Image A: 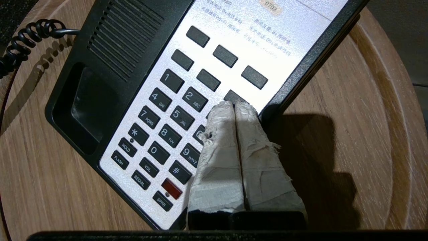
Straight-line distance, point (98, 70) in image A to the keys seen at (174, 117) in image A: 0.075 meters.
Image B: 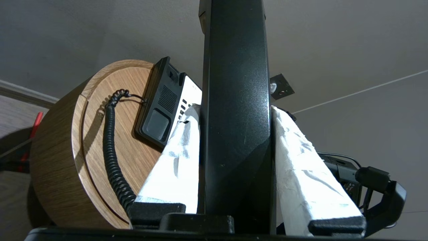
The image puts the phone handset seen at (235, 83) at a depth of 0.105 meters.
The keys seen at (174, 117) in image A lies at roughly 0.147 meters from the camera.
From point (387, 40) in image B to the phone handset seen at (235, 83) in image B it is 0.763 meters.
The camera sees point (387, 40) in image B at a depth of 0.643 meters.
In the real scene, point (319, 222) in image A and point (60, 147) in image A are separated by 0.243 meters, point to point.
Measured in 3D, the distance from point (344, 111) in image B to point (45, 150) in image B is 1.003 meters.
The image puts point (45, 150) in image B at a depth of 0.363 meters.
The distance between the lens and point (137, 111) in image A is 0.156 meters.
